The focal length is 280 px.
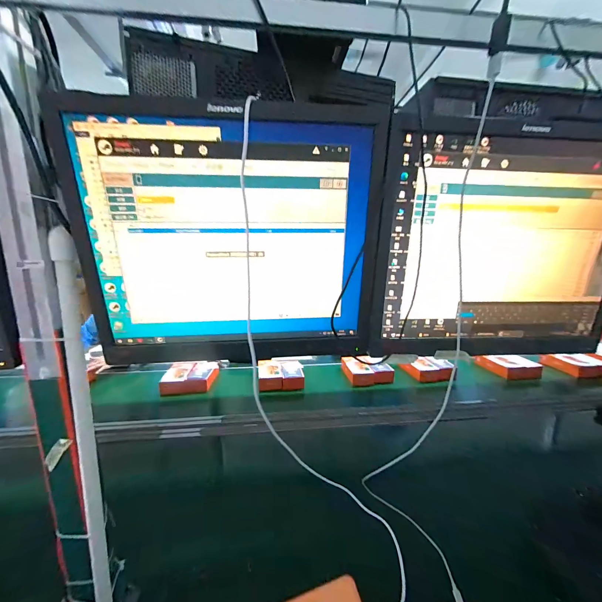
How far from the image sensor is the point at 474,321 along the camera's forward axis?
41.7 cm

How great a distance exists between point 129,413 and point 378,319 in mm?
1450

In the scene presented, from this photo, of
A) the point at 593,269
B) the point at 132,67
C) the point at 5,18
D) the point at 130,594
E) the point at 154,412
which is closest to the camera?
the point at 5,18

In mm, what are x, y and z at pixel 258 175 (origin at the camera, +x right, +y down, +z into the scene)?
(-51, -148, 328)

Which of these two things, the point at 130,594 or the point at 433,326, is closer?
the point at 433,326

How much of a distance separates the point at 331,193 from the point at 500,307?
303 mm

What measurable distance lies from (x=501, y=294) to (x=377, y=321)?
0.354 meters

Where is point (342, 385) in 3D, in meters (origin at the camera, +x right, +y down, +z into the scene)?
(0.195, 0.393, 1.289)

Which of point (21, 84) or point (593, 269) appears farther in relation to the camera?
point (593, 269)

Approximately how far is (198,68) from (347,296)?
0.386 metres

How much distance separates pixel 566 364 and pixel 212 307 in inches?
65.45

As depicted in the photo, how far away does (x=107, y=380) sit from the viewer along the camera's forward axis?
1.454 m

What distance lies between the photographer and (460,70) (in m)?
0.522

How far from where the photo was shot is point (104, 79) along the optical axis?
39.8 cm

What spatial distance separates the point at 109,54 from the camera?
38.9cm

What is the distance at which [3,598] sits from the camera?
1.722 ft

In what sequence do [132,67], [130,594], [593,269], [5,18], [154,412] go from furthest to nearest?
1. [154,412]
2. [130,594]
3. [593,269]
4. [132,67]
5. [5,18]

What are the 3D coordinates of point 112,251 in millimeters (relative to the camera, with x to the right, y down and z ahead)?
(-232, -61, 341)

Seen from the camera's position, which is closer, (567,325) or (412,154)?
(412,154)

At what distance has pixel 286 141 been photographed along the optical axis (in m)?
0.323

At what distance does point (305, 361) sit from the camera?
4.553 feet

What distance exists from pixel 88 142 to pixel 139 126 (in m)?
0.059

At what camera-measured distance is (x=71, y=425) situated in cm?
37.7
